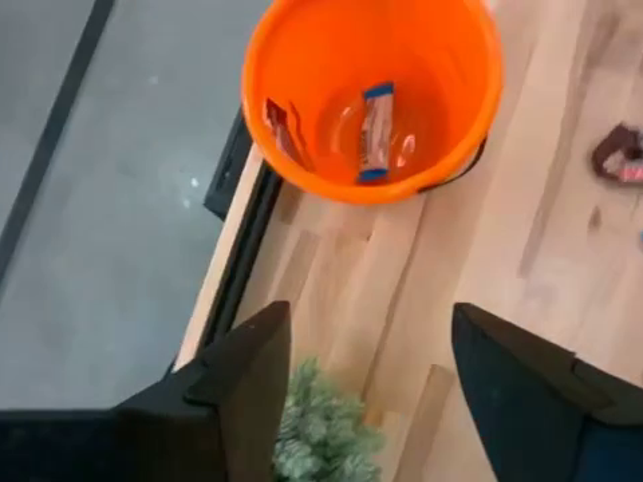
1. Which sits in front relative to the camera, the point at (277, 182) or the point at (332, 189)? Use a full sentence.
Of the point at (277, 182) and the point at (332, 189), the camera is closer to the point at (332, 189).
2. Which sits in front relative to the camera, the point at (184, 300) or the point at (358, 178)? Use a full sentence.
Of the point at (184, 300) and the point at (358, 178), the camera is closer to the point at (358, 178).
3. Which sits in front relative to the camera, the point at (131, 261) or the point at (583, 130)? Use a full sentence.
Of the point at (131, 261) and the point at (583, 130), the camera is closer to the point at (583, 130).
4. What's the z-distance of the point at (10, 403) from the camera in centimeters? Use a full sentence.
The range from the camera to the point at (10, 403) is 139.7 centimetres.
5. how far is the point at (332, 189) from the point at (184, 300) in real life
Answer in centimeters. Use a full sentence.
The direct distance between the point at (184, 300) and the point at (332, 189) works out to 114.6 centimetres.
